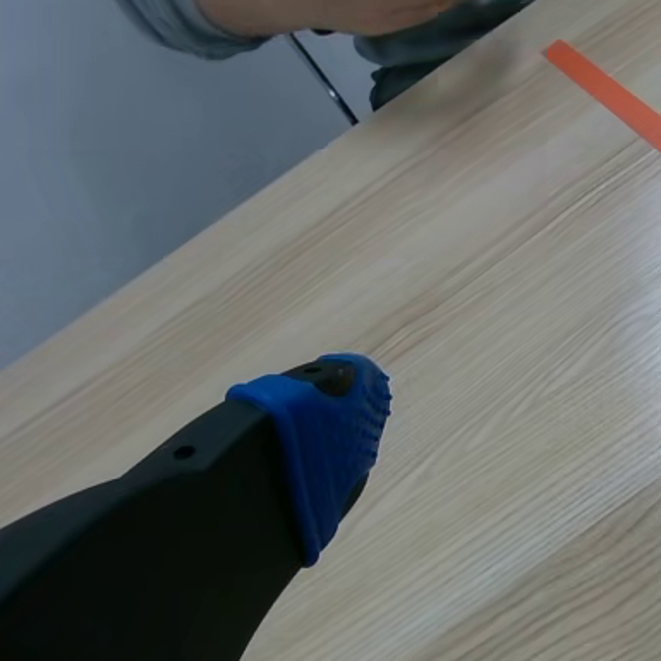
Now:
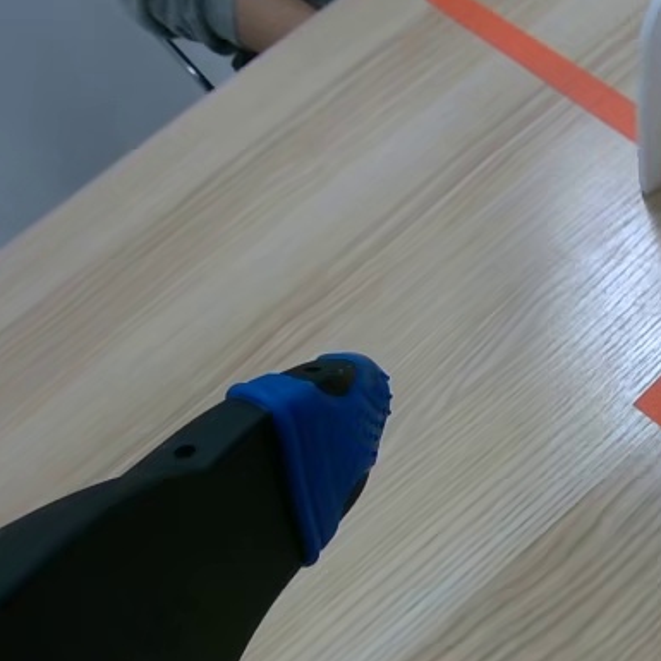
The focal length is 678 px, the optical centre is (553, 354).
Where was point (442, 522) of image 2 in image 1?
[516, 503]
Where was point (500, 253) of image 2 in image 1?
[586, 281]
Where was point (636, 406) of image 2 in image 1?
out of view
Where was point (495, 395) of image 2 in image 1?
[570, 402]
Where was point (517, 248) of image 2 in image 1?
[601, 278]
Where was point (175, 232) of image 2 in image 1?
[318, 242]
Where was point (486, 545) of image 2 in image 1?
[551, 525]
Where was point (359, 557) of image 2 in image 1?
[447, 524]
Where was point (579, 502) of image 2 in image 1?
[632, 498]
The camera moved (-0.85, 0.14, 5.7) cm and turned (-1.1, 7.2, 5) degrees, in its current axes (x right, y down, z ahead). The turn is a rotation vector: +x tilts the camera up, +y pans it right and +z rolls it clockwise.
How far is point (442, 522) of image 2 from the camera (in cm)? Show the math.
Same point in image 1: (516, 503)
Lens distortion: small
Without the rotation = (516, 503) rotated by (1.1, -7.2, -5) degrees = (443, 498)
Disparity in y = 498 − 522 = -24 px
Pixels from centre = 498 − 354 = 144 px
Depth = (focal length × move down − pixels from centre × move ahead) ÷ disparity = (678 × 0.14 − 144 × 5.7) ÷ (-24) = (94.92 − 820.8) ÷ (-24) = -725.88 ÷ (-24) = 30.2 cm
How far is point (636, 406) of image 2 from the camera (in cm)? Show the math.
Same point in image 1: out of view, so can't triangulate
Estimated depth ≈ 29.4 cm
